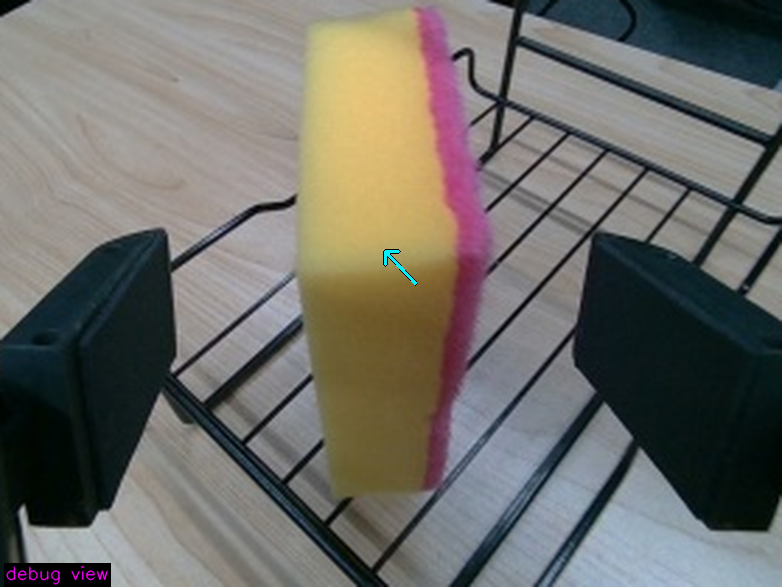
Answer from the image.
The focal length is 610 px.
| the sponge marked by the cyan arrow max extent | 11.9cm |
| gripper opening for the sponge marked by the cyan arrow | 2.8cm |
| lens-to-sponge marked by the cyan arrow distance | 9.0cm |
